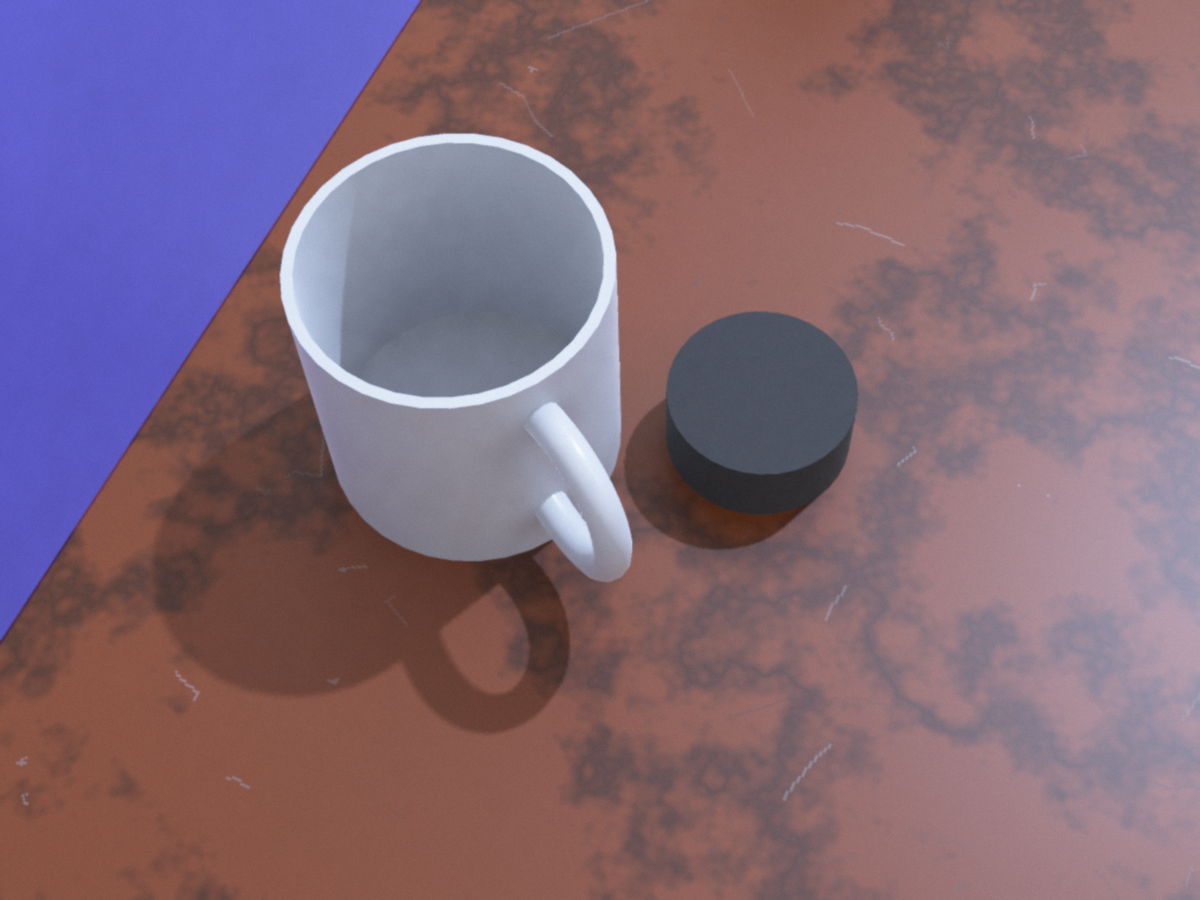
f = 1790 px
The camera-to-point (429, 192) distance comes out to 48.8 cm.
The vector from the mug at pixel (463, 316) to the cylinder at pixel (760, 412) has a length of 10.0 cm.
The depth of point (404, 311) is 52.9 cm.
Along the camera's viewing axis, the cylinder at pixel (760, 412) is 49.7 cm out.
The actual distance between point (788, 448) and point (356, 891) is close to 16.4 cm.
